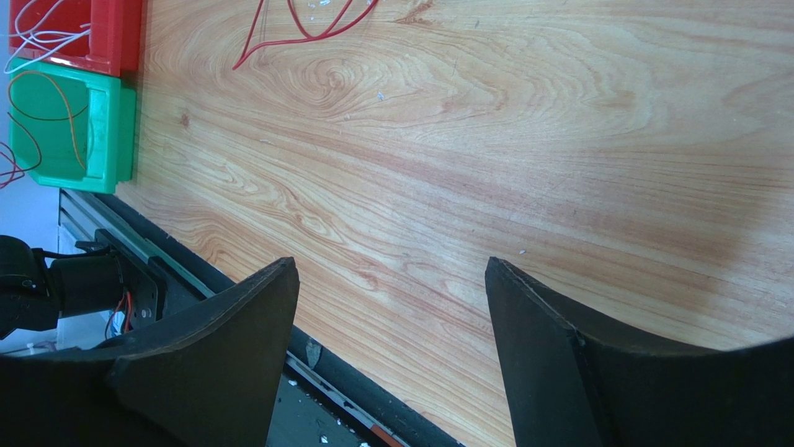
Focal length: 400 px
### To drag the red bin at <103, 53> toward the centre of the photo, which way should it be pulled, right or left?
right

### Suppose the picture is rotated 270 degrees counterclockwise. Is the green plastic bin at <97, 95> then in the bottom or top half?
top

